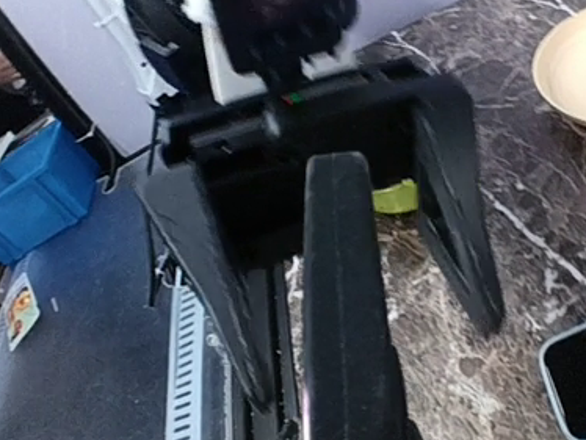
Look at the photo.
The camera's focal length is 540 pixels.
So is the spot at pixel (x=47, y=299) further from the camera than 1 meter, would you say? Nope
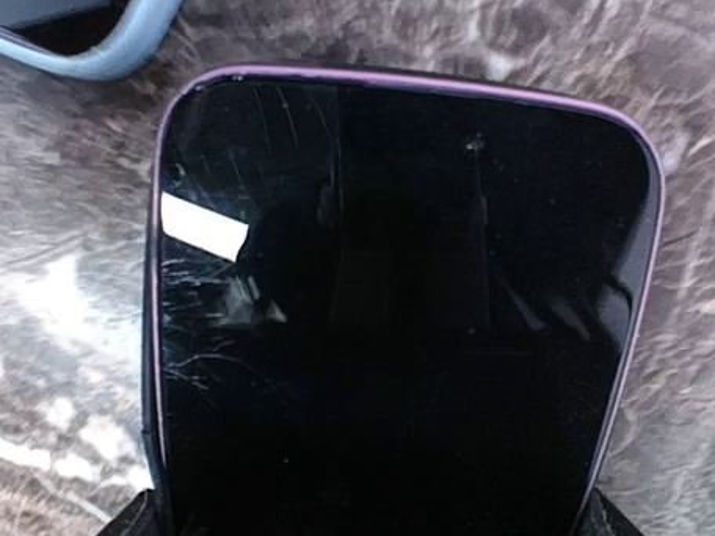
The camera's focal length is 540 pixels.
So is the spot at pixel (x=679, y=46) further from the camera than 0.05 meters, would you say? Yep
